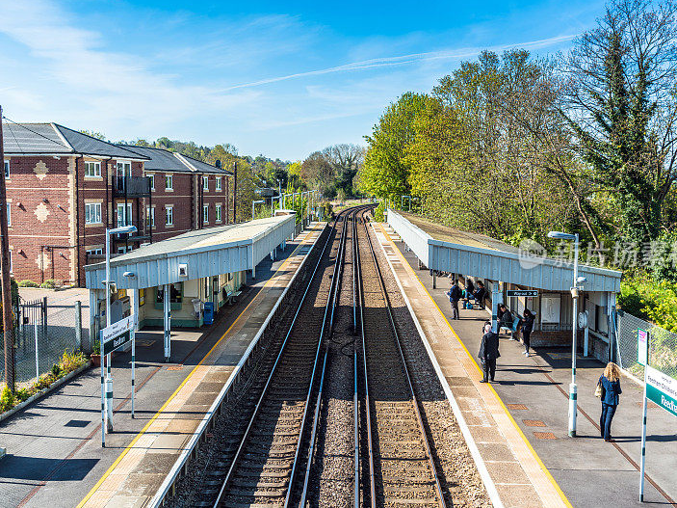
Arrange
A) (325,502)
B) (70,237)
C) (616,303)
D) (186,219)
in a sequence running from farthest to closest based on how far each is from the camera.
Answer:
(186,219) > (70,237) > (616,303) > (325,502)

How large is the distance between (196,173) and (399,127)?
2578 cm

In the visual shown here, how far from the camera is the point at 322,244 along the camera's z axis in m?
55.1

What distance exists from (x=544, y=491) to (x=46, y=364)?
15036 mm

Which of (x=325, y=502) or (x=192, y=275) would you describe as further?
(x=192, y=275)

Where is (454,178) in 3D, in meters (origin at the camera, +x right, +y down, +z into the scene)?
(8.17, -5.31, 38.63)

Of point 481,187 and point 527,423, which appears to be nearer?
point 527,423

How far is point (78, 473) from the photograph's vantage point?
10666mm

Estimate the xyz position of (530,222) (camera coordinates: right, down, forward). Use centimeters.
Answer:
(1144, -190, 3255)

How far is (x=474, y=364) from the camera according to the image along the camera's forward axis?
17829mm

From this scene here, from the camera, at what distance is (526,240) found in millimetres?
29989

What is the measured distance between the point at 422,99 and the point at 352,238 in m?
18.8

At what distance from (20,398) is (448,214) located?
30.1 metres

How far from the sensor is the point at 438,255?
1812cm

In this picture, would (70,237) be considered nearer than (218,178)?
Yes

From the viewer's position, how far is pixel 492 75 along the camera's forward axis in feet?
135

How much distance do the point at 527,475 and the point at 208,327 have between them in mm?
15066

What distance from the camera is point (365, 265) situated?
4216cm

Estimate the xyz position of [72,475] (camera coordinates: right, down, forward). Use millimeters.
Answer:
(-5090, 4243, 10581)

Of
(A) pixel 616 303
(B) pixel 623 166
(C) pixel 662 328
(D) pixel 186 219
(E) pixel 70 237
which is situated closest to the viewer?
(C) pixel 662 328

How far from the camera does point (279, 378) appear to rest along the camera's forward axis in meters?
17.4

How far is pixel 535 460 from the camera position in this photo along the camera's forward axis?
11.1 meters

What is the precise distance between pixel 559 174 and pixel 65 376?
82.9 feet
